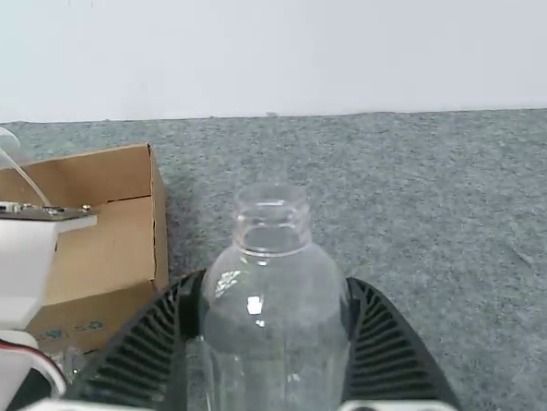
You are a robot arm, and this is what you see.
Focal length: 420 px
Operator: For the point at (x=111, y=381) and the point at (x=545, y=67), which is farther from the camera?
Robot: point at (x=545, y=67)
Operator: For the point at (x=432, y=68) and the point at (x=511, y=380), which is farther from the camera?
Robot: point at (x=432, y=68)
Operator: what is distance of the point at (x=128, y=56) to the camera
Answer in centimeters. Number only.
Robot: 38.1
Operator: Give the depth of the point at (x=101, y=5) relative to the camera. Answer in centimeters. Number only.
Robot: 36.2
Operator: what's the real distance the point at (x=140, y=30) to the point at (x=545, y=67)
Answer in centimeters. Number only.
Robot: 34.2
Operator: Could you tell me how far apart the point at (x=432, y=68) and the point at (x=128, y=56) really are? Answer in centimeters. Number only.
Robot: 26.8
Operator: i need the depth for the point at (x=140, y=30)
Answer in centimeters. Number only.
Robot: 36.6
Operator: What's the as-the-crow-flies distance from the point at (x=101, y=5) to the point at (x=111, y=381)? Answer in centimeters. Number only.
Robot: 36.9
